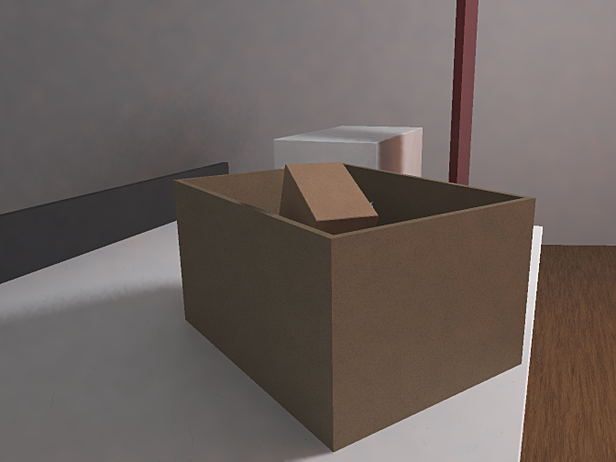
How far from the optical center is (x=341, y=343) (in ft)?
1.71

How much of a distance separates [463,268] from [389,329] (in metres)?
0.12

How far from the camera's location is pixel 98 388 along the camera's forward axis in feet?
2.23

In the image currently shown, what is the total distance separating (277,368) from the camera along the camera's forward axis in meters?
0.62

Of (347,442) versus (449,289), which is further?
(449,289)

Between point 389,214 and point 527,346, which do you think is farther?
point 389,214

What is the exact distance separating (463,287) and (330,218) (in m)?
0.17

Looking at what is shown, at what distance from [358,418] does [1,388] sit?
1.452 feet

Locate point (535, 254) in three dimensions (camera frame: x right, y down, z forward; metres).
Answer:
(0.487, 0.050, 1.148)

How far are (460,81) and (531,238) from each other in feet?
4.56

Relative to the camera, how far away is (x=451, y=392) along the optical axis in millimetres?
630

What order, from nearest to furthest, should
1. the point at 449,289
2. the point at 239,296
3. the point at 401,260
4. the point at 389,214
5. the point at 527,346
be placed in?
the point at 401,260 → the point at 449,289 → the point at 239,296 → the point at 527,346 → the point at 389,214

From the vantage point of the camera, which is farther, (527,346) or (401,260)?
(527,346)

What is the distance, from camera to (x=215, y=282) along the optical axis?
0.74 meters

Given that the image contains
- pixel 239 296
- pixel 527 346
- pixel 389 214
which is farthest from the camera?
pixel 389 214

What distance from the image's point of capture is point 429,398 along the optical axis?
0.61m

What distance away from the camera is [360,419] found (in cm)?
55.6

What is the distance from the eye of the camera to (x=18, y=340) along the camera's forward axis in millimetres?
817

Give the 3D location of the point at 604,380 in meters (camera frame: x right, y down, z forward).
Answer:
(1.176, 0.595, 2.115)

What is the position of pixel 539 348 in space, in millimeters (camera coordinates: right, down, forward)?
(1031, 525, 2392)

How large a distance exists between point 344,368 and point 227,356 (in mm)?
259

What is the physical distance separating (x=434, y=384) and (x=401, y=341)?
0.09 m

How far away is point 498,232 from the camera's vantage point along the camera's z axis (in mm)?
618
